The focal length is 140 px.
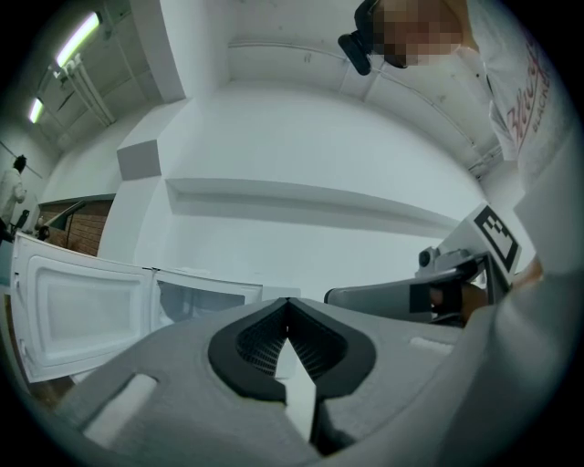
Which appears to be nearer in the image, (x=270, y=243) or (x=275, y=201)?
(x=270, y=243)

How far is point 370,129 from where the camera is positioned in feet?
3.285

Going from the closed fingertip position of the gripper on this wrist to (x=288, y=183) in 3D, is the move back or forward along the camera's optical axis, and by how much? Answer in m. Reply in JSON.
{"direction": "forward", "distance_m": 0.565}

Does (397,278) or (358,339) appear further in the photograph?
(397,278)

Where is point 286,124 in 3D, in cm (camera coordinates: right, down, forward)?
(-1.4, -77.0, 84.2)

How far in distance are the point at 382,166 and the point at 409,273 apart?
78.8 centimetres

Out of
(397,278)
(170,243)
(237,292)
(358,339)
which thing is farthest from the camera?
(397,278)

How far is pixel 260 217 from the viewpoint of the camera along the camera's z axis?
765 mm

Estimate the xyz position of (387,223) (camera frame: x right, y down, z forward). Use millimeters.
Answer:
(704, -55, 863)

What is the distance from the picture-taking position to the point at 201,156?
670 millimetres

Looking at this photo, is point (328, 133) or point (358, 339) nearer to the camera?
point (358, 339)

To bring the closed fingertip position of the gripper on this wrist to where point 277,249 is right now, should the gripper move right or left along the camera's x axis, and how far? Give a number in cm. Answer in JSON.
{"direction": "left", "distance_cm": 6.7}

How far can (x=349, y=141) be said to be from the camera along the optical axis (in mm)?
860

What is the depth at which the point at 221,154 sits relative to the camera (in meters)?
0.686

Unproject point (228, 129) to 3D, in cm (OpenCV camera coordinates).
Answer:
(-41.2, -70.1, 76.7)

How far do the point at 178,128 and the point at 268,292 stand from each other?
106.9 centimetres

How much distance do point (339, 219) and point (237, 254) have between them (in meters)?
0.629

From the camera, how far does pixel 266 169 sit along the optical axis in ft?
2.234

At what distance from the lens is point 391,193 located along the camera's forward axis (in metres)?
0.745

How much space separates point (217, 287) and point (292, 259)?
44.1 centimetres

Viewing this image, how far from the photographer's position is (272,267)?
690 millimetres

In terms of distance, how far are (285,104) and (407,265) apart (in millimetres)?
1627

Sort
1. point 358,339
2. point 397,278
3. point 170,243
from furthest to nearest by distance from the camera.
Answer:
point 397,278
point 170,243
point 358,339

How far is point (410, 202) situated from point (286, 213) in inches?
33.44

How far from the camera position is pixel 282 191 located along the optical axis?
747 mm

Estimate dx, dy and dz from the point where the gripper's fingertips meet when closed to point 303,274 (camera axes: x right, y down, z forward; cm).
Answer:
(6.7, 17.0, 58.8)

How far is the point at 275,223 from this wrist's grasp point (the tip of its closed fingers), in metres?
0.667
